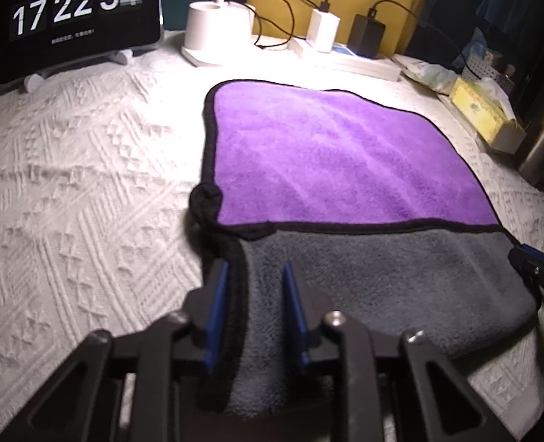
Say the depth of the tablet clock at pixel column 78, row 11.
Answer: 18.8 cm
Say the depth of pixel column 413, row 33.
Answer: 37.6 cm
Say the depth of the towel at pixel column 343, row 157.
Answer: 20.9 cm
Say the depth of pixel column 325, row 334.
Answer: 7.7 cm
